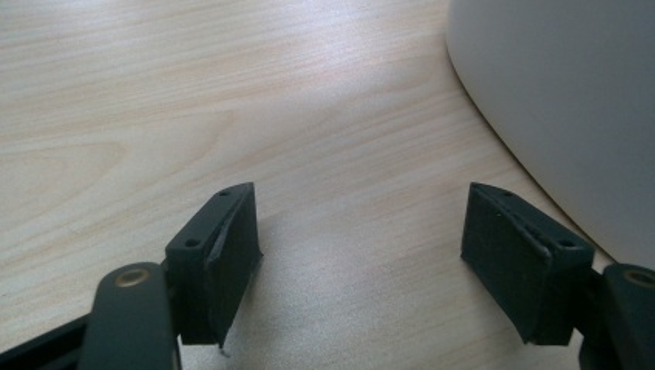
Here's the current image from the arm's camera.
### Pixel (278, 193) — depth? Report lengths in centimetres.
12.3 centimetres

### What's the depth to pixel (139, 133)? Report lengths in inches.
5.3 inches

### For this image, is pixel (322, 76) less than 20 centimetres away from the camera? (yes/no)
Yes

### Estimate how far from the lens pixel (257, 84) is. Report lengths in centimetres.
14.9 centimetres

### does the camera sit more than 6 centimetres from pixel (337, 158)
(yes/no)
Yes

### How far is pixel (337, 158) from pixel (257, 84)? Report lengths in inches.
2.1 inches

